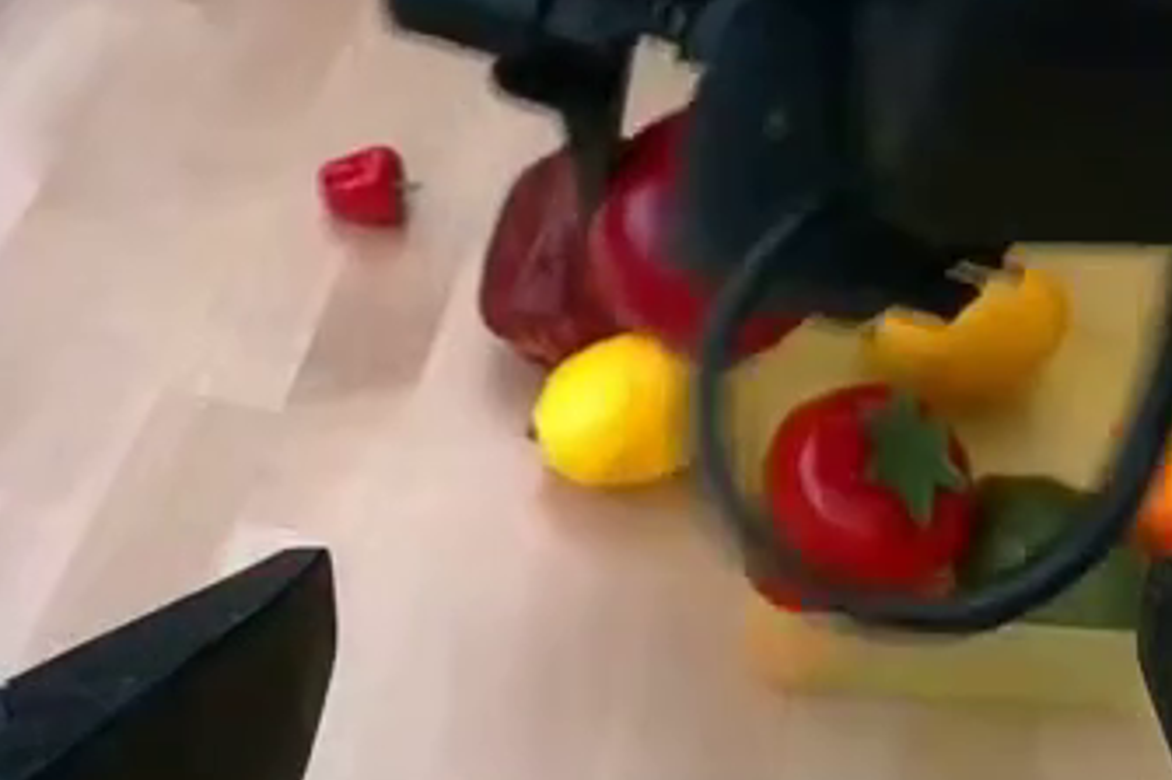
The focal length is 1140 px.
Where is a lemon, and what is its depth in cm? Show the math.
Pixel: (613, 396)
Edge pixels: (610, 341), (610, 484)
Size in pixels = 484 - 341 = 143 px
True size ≈ 4.9 cm
Distance = focal length * true size / size in pixels = 1140 * 4.9 / 143 = 39.1 cm
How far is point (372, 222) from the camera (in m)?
0.482
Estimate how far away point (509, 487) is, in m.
0.413
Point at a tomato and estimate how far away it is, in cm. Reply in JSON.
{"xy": [869, 505], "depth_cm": 34.5}
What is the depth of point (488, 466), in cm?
41.8
